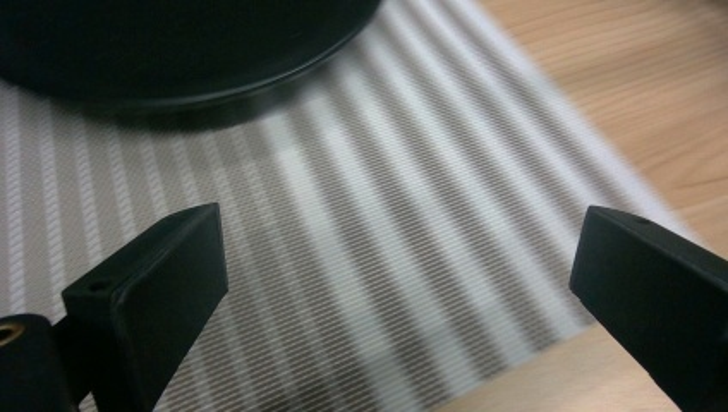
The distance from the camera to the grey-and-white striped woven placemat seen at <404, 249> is 0.148 m.
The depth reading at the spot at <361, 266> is 0.143 m.
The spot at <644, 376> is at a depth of 0.131 m.
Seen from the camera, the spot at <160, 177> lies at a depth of 0.157 m.
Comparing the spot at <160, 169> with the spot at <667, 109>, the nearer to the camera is the spot at <160, 169>.
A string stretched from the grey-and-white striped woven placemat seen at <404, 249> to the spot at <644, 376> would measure 0.096 m.
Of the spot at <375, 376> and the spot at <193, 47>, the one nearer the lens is the spot at <375, 376>.
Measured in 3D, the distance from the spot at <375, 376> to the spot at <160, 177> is 0.118 m.
